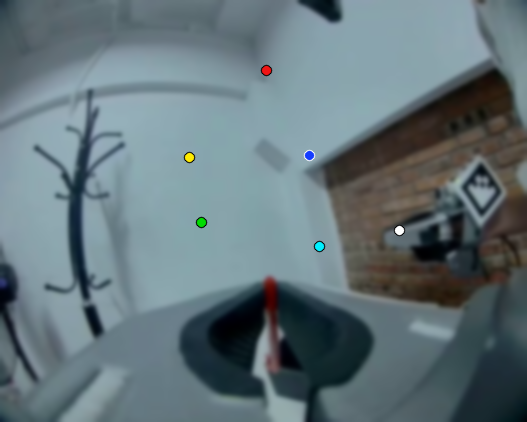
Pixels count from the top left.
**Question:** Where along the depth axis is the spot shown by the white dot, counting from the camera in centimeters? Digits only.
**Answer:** 18.4

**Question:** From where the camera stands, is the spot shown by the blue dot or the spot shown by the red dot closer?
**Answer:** spot shown by the blue dot

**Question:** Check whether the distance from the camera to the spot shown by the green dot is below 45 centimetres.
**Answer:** nope

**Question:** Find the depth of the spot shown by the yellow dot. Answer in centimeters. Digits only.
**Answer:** 71.2

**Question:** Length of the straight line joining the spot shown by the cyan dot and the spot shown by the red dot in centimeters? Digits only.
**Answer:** 137.1

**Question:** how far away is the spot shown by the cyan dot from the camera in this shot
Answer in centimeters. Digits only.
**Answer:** 78.3

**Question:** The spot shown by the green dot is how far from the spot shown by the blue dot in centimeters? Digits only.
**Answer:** 65.4

